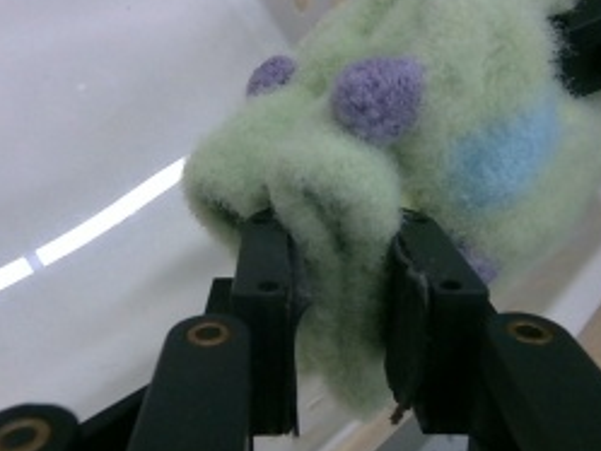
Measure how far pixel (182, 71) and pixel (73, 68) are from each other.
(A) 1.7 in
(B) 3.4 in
(A)
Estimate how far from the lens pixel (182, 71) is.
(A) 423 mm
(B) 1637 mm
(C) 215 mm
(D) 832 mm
(C)
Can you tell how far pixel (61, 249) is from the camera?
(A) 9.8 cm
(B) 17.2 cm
(B)
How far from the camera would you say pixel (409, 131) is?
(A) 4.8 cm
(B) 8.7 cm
(B)
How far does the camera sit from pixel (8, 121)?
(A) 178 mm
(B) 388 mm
(A)
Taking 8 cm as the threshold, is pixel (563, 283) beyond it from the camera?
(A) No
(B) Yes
(B)
